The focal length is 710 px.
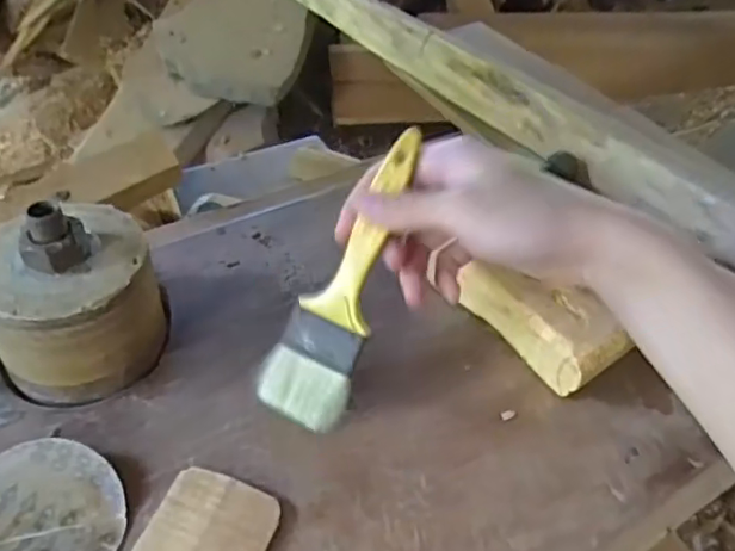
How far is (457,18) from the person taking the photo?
2.25 meters

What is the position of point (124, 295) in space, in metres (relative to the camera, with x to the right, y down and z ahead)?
(-0.139, 0.011, 0.403)

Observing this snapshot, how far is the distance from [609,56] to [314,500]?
7.806 ft

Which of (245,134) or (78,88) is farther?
(78,88)

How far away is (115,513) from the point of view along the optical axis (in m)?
0.37

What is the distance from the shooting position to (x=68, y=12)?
209.3cm

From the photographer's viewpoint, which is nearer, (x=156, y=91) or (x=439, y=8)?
(x=156, y=91)

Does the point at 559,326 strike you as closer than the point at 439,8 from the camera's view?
Yes

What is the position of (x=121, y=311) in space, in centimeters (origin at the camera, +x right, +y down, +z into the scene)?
(-14.2, 2.1, 40.6)

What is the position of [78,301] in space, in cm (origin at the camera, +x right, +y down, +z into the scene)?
(-15.9, 1.4, 38.7)

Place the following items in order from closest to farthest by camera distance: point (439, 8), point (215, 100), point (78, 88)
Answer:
point (215, 100) → point (78, 88) → point (439, 8)

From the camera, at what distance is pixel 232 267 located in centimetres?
51.3

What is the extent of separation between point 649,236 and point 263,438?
9.37 inches

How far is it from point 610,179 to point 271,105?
1251 millimetres

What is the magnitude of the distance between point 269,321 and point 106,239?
11.7cm

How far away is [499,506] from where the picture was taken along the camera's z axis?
38.8cm

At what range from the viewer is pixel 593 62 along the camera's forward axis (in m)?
2.44

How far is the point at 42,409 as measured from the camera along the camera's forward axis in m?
0.42

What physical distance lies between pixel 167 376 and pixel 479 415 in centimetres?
19.5

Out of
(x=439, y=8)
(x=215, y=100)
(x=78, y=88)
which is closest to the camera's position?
(x=215, y=100)

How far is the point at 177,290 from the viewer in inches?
19.34

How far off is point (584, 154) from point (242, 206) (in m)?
0.28

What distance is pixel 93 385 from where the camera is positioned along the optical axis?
430 millimetres
